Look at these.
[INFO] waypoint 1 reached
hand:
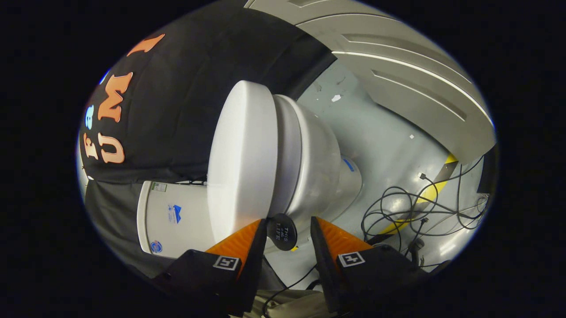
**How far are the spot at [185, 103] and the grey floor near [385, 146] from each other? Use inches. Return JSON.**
{"value_in": 34.3}

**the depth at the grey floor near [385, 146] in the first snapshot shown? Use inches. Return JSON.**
{"value_in": 13.1}

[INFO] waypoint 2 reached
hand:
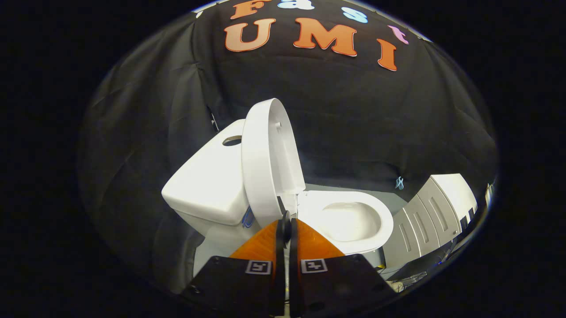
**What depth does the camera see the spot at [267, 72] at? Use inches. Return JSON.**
{"value_in": 26.6}

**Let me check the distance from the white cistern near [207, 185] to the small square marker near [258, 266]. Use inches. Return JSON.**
{"value_in": 6.4}

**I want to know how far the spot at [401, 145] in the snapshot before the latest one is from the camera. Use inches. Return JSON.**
{"value_in": 11.7}

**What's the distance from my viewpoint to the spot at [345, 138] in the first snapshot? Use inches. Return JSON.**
{"value_in": 16.9}

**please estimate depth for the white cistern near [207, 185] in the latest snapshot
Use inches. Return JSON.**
{"value_in": 7.3}

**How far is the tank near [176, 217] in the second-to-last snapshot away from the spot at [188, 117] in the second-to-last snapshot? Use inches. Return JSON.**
{"value_in": 23.0}

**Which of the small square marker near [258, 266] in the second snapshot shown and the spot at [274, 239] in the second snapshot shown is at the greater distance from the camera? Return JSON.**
{"value": "spot at [274, 239] in the second snapshot shown"}

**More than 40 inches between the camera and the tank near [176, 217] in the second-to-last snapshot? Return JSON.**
{"value": false}

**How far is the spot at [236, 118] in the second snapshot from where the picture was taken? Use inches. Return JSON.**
{"value_in": 37.7}

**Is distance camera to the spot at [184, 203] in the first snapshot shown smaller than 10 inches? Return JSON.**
{"value": false}

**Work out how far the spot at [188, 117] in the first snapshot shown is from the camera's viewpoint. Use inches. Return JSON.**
{"value_in": 24.3}

